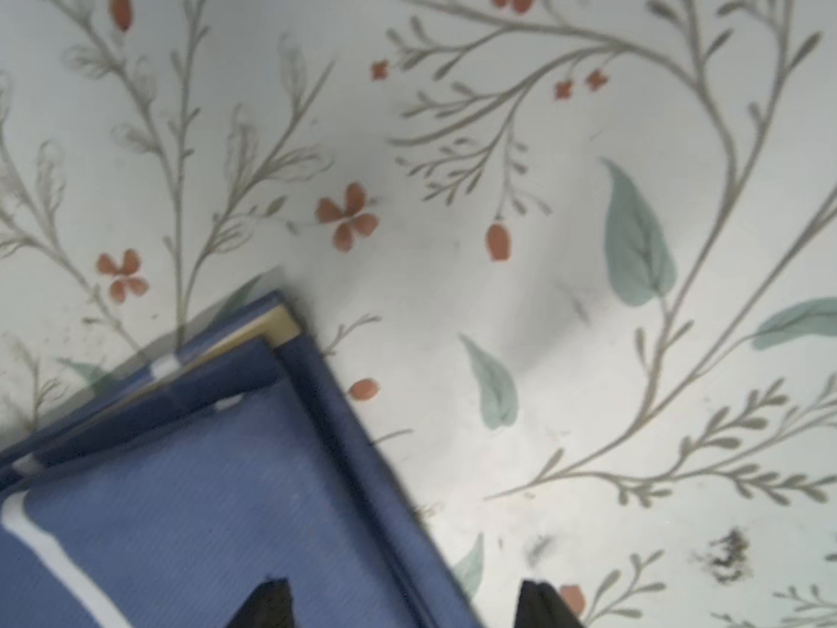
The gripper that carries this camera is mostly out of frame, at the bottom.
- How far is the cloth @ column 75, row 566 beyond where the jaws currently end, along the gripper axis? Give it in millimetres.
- 37 mm along the approach axis.
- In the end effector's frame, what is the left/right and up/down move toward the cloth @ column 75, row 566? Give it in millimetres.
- The sideways and vertical offset from the gripper's axis to the cloth @ column 75, row 566 is 99 mm left and 35 mm down.
